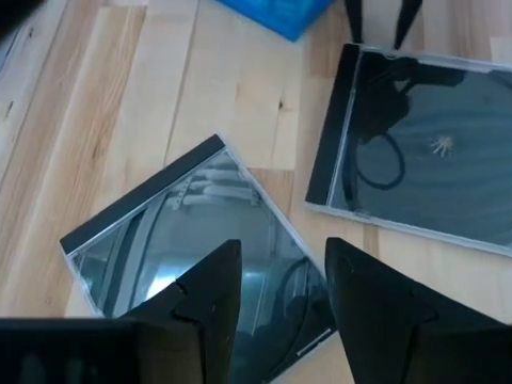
1. To grab the case near [442, 164], do I steer left or right?
1. left
2. right
2
2. How far ahead of the fingertips, along the approach axis, is the case near [442, 164]?
1. 12 cm
2. 25 cm
3. 6 cm
1
